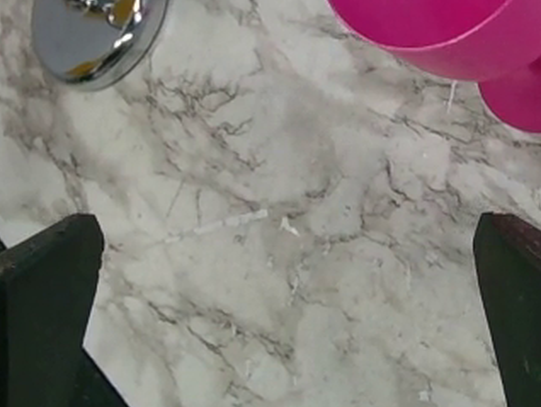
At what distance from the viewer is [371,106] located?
0.40 meters

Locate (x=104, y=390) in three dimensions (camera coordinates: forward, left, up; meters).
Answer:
(0.505, 0.119, -0.134)

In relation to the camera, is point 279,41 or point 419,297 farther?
point 279,41

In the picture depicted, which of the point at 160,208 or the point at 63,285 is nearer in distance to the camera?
the point at 63,285

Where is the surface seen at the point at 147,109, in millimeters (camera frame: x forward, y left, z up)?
(515, 93, 72)

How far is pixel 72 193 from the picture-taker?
553 mm

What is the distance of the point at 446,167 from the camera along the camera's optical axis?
372mm

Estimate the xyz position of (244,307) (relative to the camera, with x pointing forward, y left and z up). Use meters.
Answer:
(0.442, 0.016, -0.066)

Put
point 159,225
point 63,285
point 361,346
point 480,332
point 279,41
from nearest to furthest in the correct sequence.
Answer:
1. point 63,285
2. point 480,332
3. point 361,346
4. point 279,41
5. point 159,225

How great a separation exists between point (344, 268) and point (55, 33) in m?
0.33

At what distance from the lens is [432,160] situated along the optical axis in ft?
1.23

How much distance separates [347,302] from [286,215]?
0.07 metres

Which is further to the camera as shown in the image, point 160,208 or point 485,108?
point 160,208

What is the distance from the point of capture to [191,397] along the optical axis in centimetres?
45.9

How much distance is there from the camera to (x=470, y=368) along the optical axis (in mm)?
353

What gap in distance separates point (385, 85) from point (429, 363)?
0.16 metres

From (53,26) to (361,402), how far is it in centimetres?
39.0

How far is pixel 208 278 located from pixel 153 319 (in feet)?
0.18

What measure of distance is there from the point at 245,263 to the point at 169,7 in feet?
0.69

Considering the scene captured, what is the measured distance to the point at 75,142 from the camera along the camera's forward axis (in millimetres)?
558

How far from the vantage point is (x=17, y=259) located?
11.6 centimetres

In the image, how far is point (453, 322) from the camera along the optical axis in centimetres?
36.1

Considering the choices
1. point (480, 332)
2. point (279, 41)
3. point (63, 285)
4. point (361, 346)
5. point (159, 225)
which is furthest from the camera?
point (159, 225)
